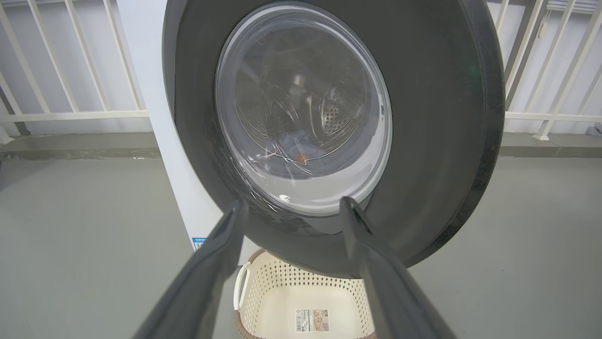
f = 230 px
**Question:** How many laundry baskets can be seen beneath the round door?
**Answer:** Just one

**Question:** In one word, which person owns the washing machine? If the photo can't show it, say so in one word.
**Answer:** Unknown

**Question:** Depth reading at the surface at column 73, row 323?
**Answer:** approximately 19.6 inches

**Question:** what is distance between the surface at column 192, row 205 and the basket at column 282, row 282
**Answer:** approximately 11.5 inches

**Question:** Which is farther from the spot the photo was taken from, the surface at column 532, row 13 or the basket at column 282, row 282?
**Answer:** the surface at column 532, row 13

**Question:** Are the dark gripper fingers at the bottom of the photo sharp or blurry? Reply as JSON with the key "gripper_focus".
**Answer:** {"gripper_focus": "blurry"}

